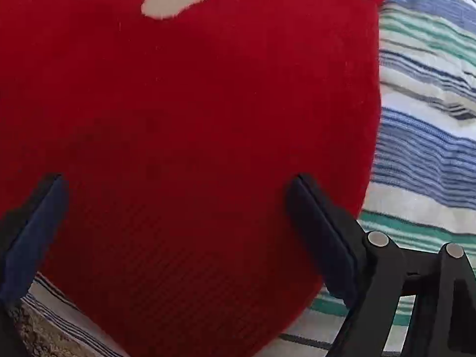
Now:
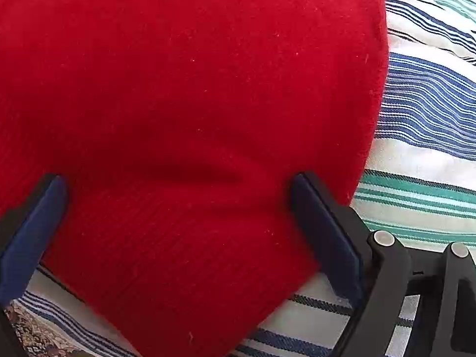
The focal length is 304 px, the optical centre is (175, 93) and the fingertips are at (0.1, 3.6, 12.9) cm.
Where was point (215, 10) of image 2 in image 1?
[223, 75]
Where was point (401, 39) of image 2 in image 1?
[393, 91]
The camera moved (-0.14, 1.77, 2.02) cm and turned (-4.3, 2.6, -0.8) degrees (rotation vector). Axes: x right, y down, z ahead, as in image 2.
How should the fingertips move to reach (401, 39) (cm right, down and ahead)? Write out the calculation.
Match in image 1: (393, 91)
Lens distortion: too large to triangulate
Estimated depth ≈ 12.8 cm
Right of the camera ≈ 12.1 cm
Down from the camera ≈ -2.9 cm
From the fingertips = (right, down, depth) - fingertips = (12.1, -2.9, 12.8) - (0.1, 3.6, 12.9) = (12.0, -6.5, -0.1) cm
Between the fingers? no
